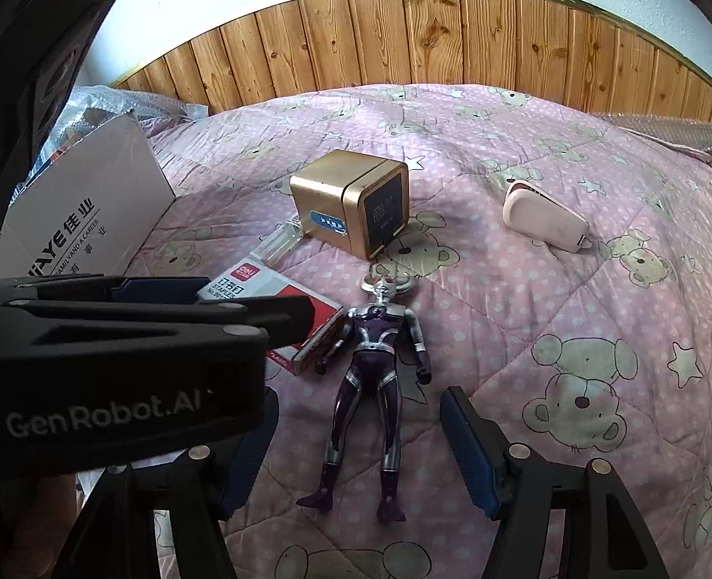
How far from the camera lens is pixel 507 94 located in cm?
35.9

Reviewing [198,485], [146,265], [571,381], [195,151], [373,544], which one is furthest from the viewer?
[195,151]

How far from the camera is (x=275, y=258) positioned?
0.185 metres

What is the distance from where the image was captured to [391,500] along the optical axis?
8.9cm

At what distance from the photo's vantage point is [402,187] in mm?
166

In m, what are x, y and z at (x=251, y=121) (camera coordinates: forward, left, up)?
(0.431, 0.173, 0.284)

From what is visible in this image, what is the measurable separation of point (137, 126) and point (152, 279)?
0.679 feet

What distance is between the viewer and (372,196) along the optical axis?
5.82 inches

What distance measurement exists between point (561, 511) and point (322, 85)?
646 mm

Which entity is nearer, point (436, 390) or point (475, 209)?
point (436, 390)

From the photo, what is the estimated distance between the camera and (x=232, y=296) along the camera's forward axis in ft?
0.453

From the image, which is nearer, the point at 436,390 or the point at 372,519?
the point at 372,519

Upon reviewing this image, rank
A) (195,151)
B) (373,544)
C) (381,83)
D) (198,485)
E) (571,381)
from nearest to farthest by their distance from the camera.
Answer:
1. (198,485)
2. (373,544)
3. (571,381)
4. (195,151)
5. (381,83)

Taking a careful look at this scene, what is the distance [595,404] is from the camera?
9.6cm

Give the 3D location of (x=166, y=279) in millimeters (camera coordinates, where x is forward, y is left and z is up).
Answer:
(128, 93, 6)

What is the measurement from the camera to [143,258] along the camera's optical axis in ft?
0.721

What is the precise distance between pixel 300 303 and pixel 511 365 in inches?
3.73

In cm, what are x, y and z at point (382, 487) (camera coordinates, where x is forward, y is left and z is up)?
(9.3, -1.0, -7.1)

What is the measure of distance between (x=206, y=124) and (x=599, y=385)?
2.267 feet

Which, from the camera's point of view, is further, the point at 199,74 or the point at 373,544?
the point at 199,74

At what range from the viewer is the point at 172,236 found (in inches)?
9.12

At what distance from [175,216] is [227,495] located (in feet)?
0.911

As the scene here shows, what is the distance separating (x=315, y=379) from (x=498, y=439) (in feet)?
0.267
